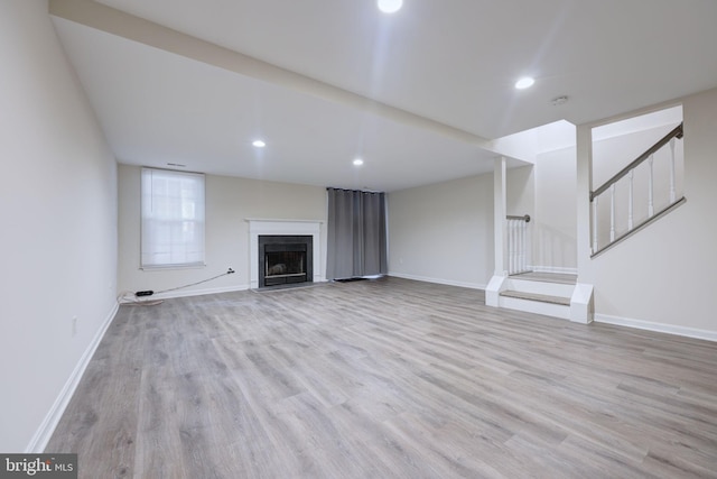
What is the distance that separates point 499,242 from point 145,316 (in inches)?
209

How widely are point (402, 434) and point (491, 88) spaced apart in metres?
2.95

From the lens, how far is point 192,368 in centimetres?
240

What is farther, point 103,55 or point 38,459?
point 103,55

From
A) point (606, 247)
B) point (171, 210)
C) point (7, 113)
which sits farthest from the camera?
point (171, 210)

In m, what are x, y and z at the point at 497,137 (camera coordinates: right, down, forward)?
(2.02, -1.48, 4.20)

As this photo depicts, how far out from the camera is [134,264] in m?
4.91

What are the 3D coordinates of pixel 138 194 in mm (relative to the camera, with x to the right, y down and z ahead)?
(-3755, -764, 4945)

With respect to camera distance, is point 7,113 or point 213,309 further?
point 213,309

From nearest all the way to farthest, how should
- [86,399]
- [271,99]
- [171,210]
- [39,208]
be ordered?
[39,208] → [86,399] → [271,99] → [171,210]

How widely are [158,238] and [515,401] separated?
5672mm

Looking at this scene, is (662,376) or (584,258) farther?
(584,258)

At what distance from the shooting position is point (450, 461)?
138 centimetres

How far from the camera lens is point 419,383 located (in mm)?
2133

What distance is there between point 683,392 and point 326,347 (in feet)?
8.79

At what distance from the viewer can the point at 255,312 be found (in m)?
4.23

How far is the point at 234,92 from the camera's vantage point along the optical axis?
2.57 m

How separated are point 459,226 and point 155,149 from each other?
5681mm

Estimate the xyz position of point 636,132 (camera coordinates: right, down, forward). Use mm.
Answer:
(4100, -1567, 4270)

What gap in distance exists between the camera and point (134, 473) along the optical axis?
4.28 feet

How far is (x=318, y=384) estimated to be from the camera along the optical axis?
2129mm

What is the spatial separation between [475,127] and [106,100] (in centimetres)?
401

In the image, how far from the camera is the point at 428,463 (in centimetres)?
136
